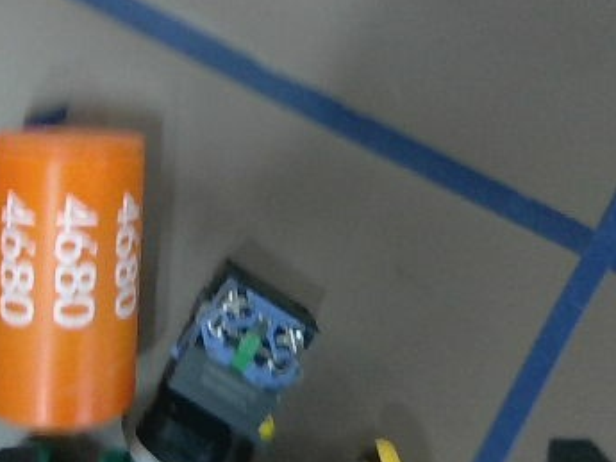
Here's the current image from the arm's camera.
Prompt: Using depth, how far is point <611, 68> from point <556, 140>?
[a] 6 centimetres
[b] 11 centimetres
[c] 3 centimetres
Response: [c]

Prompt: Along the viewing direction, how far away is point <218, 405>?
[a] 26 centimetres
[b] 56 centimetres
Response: [a]

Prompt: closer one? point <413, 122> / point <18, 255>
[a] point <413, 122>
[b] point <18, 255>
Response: [b]

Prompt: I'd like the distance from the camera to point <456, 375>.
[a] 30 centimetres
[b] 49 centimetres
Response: [a]

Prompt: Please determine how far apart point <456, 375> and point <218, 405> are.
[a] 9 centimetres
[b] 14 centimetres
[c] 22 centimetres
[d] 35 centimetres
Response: [a]

